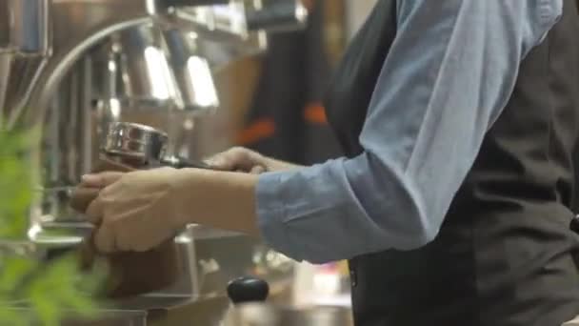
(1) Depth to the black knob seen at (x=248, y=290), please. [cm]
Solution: Roughly 201.7 cm from the viewpoint.
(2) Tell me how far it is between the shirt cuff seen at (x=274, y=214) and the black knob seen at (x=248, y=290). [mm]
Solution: I'd say 217 mm.
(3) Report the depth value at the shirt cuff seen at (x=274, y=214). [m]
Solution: The camera is 1.826 m from the shirt cuff seen at (x=274, y=214).
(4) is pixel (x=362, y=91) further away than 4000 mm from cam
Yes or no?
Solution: no
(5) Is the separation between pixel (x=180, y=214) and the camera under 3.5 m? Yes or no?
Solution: yes
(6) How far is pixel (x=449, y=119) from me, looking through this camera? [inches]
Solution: I'd estimate 69.4 in.
